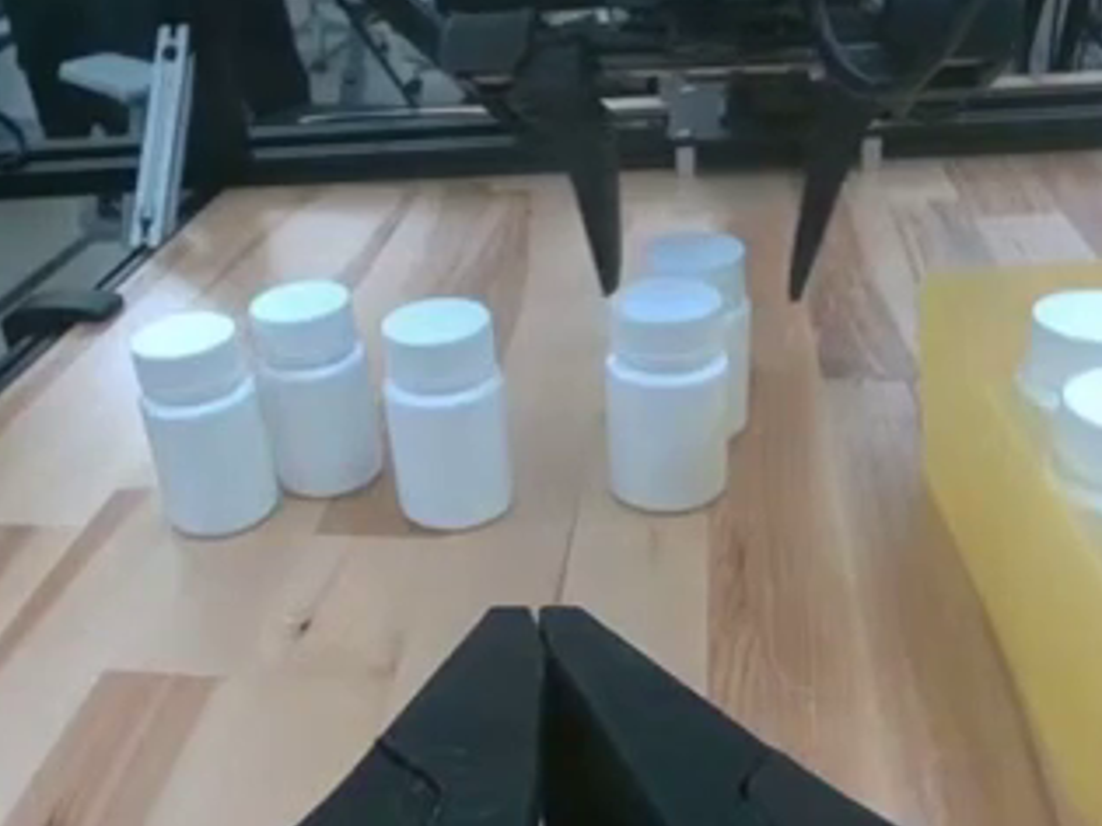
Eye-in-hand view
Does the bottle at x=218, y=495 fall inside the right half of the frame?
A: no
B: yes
A
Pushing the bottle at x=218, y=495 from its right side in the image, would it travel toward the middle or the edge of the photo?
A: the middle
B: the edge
B
